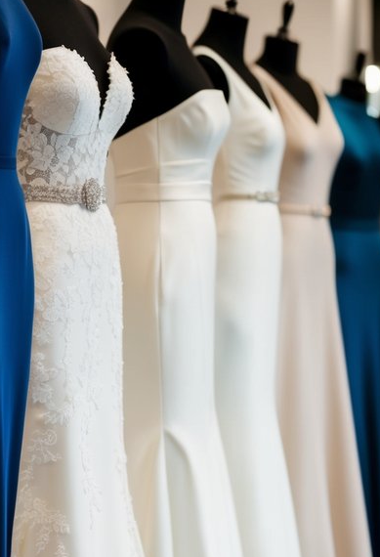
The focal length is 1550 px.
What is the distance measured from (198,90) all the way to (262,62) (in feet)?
3.67

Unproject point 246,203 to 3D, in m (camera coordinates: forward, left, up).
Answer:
(3.95, -0.14, 0.19)

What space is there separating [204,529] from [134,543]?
438 millimetres

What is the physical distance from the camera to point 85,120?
2.84m

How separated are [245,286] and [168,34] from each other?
28.7 inches

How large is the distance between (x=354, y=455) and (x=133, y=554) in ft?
5.62

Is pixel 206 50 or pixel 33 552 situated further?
pixel 206 50

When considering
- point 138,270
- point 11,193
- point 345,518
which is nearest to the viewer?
point 11,193

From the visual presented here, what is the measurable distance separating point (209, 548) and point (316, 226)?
53.4 inches

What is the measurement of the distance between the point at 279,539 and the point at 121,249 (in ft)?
3.04

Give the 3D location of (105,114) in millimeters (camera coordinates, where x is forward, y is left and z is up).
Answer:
(2955, 162, 312)

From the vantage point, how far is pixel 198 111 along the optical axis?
346 centimetres

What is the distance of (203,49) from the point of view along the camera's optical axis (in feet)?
13.0

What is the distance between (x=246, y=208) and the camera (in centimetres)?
394

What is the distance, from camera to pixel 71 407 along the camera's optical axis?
2783 mm

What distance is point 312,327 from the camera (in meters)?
4.48

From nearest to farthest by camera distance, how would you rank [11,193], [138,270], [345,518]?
[11,193] → [138,270] → [345,518]

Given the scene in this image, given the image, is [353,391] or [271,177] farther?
[353,391]

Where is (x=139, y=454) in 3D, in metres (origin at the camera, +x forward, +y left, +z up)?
(3.46, 0.11, -0.39)

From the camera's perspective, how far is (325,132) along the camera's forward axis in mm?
4611

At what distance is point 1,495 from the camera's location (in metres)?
2.52

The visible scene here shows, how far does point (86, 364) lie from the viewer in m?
2.86

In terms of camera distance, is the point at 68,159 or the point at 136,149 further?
the point at 136,149
